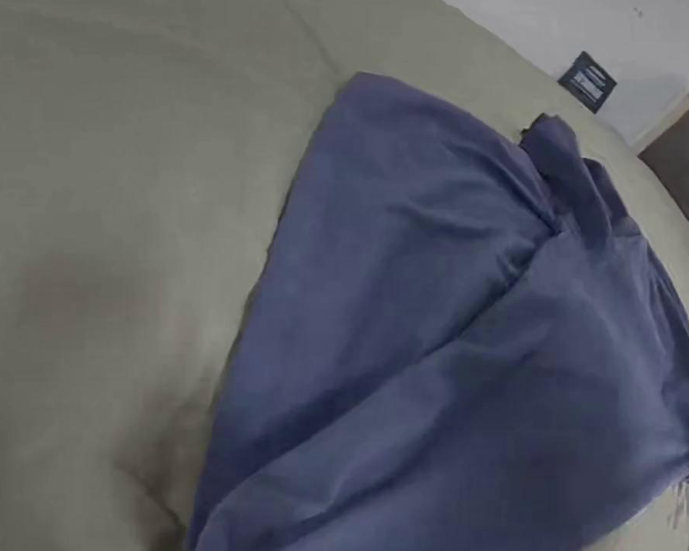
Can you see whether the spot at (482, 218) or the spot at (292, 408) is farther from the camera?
Looks like the spot at (482, 218).

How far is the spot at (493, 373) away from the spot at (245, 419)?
roughly 13.2 cm

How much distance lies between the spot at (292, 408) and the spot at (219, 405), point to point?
Roughly 2.8 cm.

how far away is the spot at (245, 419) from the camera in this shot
It's about 14.6 cm away.

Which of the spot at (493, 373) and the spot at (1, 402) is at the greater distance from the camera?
The spot at (493, 373), by depth.

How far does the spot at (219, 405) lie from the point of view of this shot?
The spot at (219, 405) sits about 14.4 cm away.

